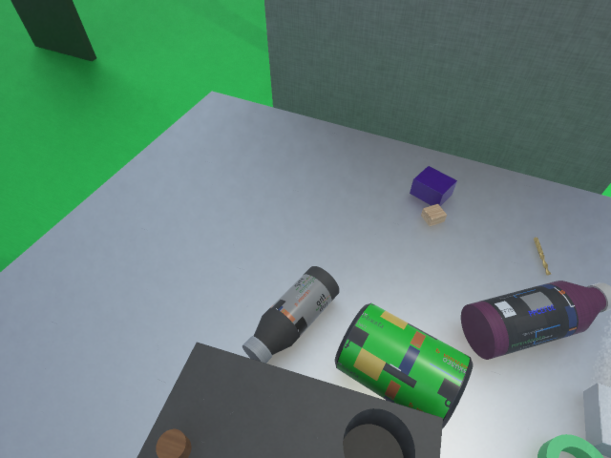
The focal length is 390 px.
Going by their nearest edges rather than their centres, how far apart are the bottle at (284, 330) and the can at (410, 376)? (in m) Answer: 0.04
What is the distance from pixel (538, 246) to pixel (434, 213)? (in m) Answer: 0.14
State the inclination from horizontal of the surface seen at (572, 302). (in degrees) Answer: 15
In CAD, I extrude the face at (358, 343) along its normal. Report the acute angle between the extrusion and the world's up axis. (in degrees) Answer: 33
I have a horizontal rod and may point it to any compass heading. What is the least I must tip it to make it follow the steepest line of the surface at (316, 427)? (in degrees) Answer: 0
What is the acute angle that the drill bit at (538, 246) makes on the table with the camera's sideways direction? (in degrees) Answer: 84
